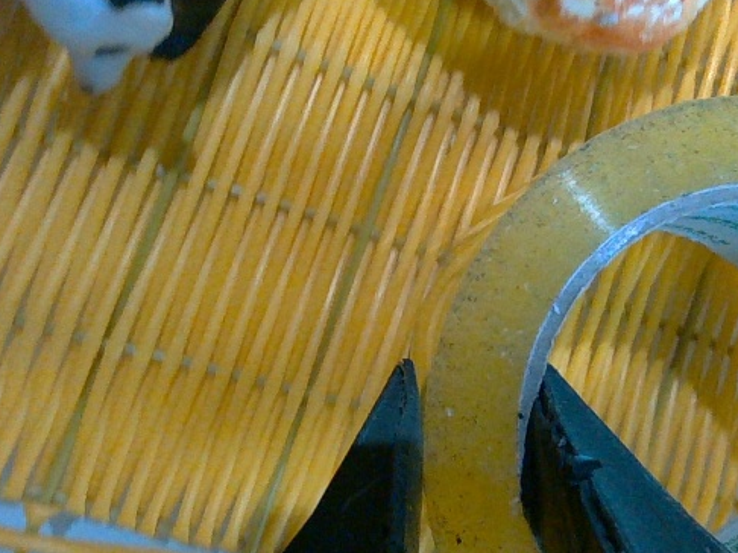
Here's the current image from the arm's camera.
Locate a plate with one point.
There isn't a plate in this view.
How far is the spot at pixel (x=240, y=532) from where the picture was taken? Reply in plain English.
That's 14.0 cm.
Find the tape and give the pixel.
(x=643, y=228)
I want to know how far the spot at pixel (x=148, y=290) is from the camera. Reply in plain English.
Roughly 13.8 cm from the viewpoint.
